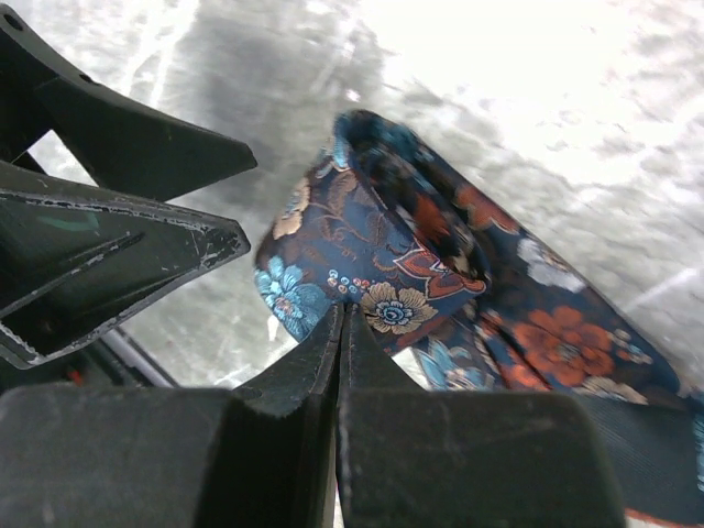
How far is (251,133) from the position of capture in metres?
0.234

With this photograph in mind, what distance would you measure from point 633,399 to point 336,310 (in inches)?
4.22

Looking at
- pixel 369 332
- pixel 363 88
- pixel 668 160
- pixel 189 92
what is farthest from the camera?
pixel 189 92

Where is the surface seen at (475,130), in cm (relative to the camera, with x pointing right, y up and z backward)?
(4.5, 5.1, -16.8)

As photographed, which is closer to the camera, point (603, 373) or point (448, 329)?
point (603, 373)

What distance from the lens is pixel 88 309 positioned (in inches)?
6.14

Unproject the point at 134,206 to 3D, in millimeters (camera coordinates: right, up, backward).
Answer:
(-74, 18, -140)

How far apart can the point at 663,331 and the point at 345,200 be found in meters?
0.119

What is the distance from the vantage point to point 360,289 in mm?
142

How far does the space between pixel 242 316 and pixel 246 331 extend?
0.011m

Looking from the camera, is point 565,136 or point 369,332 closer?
point 369,332

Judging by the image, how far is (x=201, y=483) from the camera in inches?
1.21

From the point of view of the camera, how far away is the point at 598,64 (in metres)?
0.141

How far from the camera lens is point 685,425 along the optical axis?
14.4 cm

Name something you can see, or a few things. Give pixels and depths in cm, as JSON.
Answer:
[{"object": "rest trailing flat", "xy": [572, 341], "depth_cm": 15.6}]

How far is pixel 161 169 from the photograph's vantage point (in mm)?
214

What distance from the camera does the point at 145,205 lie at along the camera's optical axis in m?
0.142

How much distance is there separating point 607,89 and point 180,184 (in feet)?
0.627
